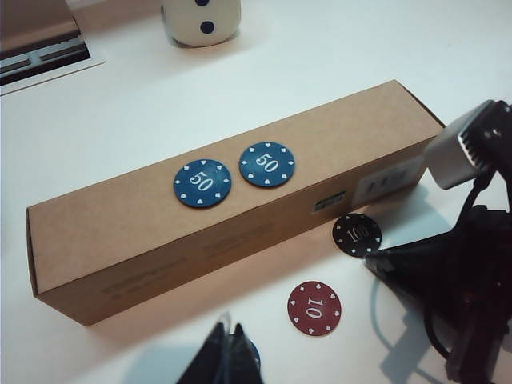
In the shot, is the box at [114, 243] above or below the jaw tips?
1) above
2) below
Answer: 1)
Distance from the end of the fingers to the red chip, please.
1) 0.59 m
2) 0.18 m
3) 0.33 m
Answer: 2)
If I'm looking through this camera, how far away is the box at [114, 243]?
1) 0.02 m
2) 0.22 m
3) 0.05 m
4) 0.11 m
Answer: 2)
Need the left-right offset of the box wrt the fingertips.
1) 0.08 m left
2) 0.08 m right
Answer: 1)
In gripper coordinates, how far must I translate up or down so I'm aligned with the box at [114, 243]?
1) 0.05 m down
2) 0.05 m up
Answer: 1)
